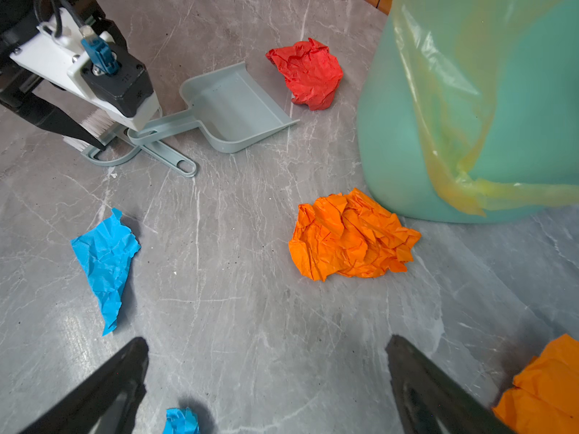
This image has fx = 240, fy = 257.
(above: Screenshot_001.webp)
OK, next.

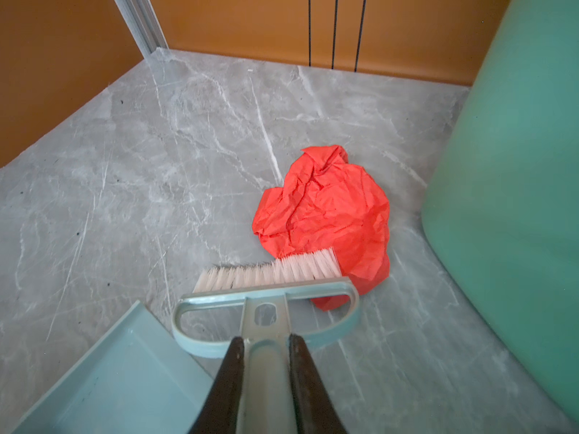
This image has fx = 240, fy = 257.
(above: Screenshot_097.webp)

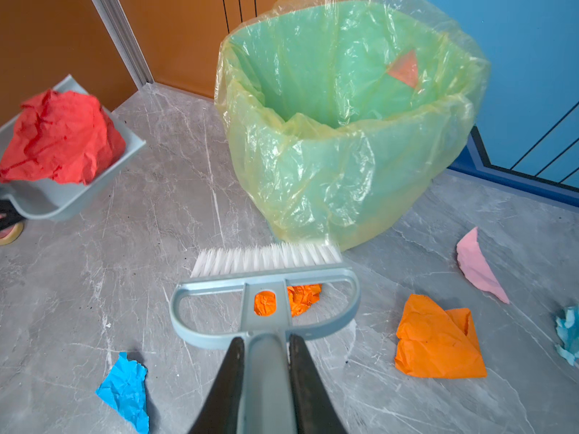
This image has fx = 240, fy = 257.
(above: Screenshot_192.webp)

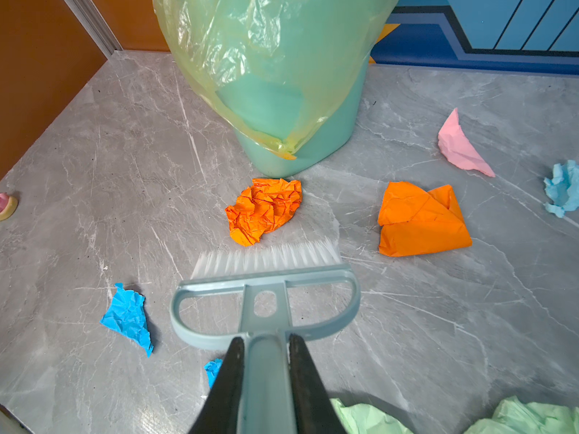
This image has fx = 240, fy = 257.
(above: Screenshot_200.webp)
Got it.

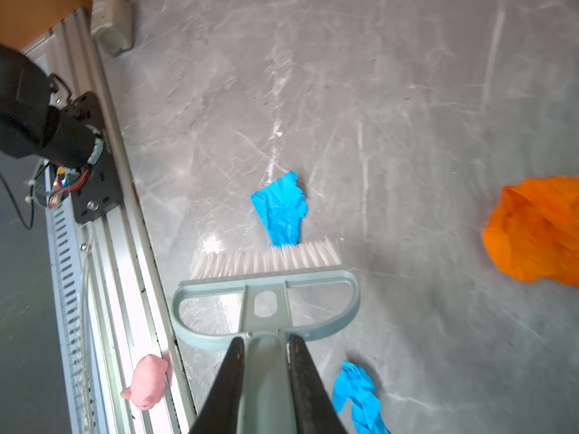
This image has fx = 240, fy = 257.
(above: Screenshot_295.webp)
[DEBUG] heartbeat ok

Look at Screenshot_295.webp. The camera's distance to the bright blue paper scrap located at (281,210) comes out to 26.5 centimeters.
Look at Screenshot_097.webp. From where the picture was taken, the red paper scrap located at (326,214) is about 17.9 centimeters away.
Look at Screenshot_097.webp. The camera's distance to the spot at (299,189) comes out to 18.7 centimeters.
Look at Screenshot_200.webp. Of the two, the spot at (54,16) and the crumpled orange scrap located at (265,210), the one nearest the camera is the crumpled orange scrap located at (265,210).
